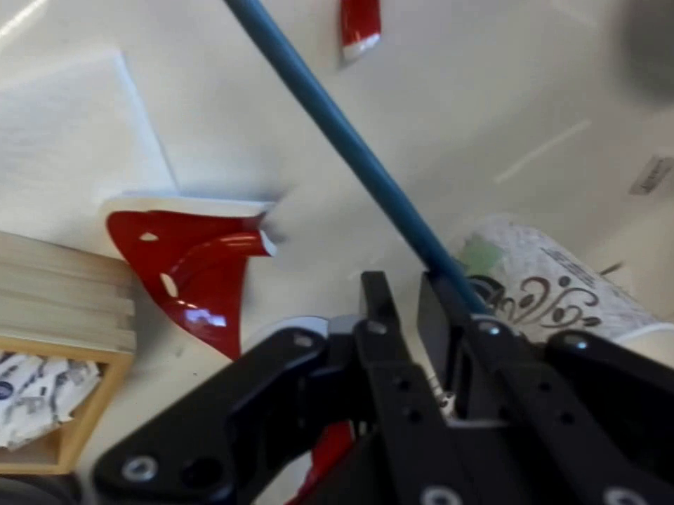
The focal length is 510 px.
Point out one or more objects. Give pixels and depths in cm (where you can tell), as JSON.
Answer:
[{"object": "blue cable", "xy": [347, 141]}, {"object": "tabletop", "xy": [473, 91], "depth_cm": 25.7}]

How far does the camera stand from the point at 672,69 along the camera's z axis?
0.962 ft

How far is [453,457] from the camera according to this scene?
7.7 centimetres

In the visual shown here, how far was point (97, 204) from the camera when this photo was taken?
226 millimetres

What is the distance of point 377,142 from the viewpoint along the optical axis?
25.7cm

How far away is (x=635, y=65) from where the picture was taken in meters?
0.282

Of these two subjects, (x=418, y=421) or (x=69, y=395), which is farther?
(x=69, y=395)

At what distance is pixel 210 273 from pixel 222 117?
0.078 metres

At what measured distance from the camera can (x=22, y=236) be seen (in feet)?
0.732

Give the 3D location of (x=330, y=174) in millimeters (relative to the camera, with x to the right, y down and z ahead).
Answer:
(-4, -39, 259)

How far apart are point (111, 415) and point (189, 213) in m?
0.174

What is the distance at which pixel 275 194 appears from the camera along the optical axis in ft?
0.840

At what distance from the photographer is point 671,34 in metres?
0.277

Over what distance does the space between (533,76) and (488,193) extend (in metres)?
0.069

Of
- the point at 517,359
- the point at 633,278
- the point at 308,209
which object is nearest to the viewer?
the point at 517,359

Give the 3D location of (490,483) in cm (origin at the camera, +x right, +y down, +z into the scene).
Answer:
(2.4, 3.7, 8.3)

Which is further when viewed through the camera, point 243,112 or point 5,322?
point 243,112

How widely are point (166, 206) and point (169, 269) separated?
3.6 centimetres
